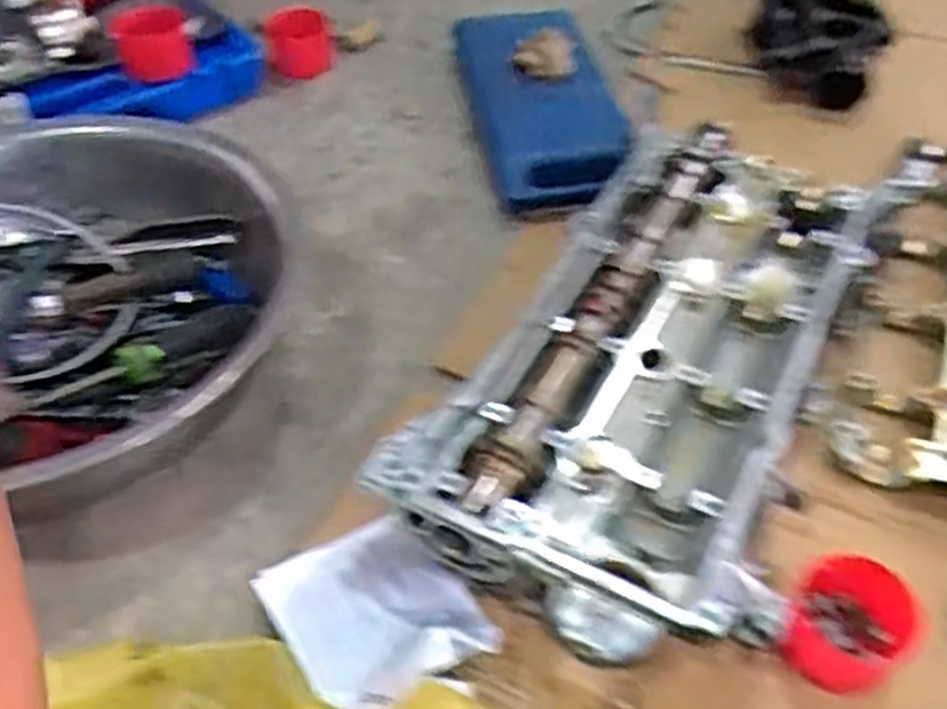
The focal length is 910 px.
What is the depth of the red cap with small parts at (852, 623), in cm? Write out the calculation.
Opposite edges: (785, 626), (923, 626)
True span ~ 7.8 cm
Span in the image = 923 - 785 = 138 px
Distance from the camera = focal length * true span / span in the image = 910 * 7.8 / 138 = 51.4 cm
